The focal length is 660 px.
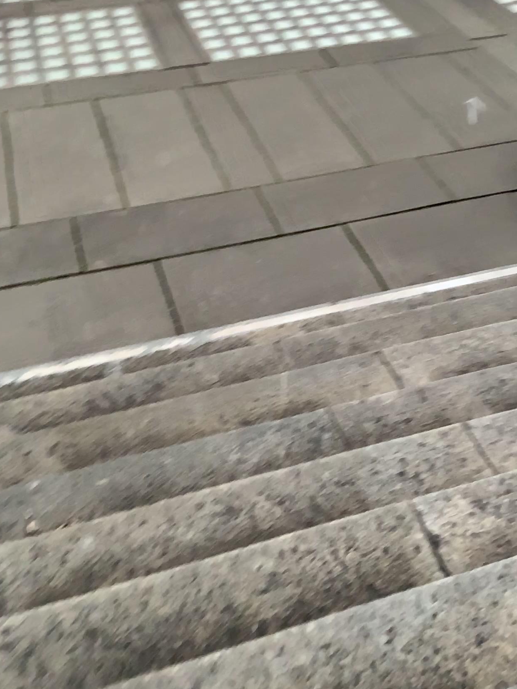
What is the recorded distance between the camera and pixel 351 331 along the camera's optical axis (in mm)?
3475

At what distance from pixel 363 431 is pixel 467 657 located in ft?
3.59

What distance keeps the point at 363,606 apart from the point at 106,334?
247 centimetres

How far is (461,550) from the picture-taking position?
2.00m

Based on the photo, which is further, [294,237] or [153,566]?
[294,237]

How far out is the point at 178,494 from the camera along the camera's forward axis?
92.6 inches

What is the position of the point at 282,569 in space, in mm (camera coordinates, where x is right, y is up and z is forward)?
(69, -645, 1933)

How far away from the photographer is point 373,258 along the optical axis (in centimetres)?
430

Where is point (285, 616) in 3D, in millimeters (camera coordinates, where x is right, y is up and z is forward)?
(75, -755, 1878)

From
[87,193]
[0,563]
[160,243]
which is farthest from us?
[87,193]

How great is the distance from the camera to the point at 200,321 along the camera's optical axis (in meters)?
3.86

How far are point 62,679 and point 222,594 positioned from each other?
452 millimetres

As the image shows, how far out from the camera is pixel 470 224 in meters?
4.59

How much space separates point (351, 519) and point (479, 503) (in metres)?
0.41

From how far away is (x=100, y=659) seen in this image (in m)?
1.77

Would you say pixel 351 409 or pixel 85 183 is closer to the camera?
pixel 351 409

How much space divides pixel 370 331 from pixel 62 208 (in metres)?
2.46

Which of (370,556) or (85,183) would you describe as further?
(85,183)

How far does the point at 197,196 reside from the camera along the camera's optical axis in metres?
4.84

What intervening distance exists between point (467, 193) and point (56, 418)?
11.3ft

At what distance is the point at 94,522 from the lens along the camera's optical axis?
7.23 feet

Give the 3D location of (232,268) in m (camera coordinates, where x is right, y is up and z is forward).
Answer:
(-0.17, 0.49, 4.23)

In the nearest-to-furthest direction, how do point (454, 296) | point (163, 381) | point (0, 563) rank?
point (0, 563) → point (163, 381) → point (454, 296)
